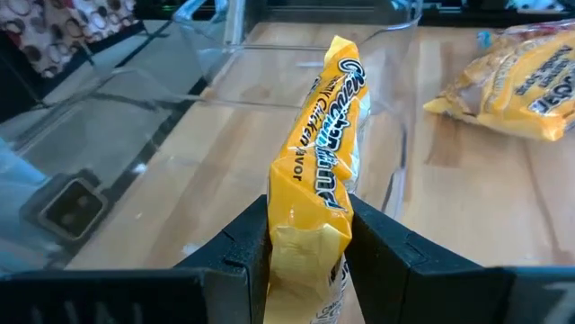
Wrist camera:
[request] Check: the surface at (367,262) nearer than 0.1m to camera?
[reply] Yes.
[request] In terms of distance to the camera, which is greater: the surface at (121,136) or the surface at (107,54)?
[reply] The surface at (107,54).
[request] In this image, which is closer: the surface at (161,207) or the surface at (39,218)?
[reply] The surface at (39,218).
